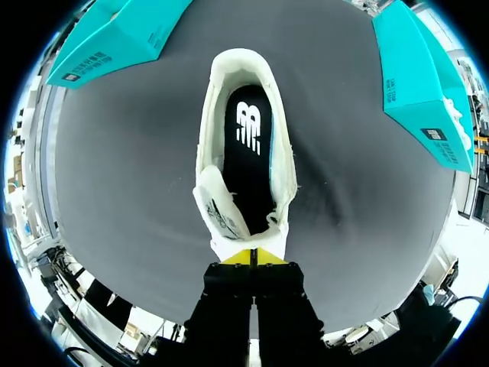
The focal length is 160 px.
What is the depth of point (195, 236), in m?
0.242
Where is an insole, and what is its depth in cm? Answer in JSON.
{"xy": [248, 110], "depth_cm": 16.6}
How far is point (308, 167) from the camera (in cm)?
22.2
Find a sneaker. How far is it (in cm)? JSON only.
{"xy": [245, 190], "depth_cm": 19.6}
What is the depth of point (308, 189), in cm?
22.9
